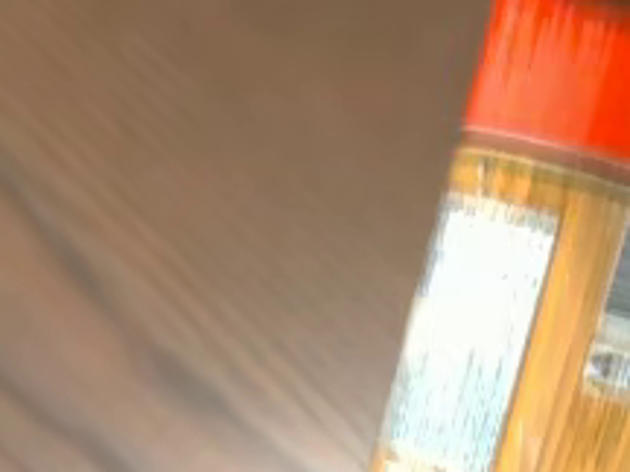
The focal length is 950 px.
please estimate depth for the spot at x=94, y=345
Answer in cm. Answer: Its depth is about 34.4 cm.
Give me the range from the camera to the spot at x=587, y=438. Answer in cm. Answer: Depth: 26.7 cm.
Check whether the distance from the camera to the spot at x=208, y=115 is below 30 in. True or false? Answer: true
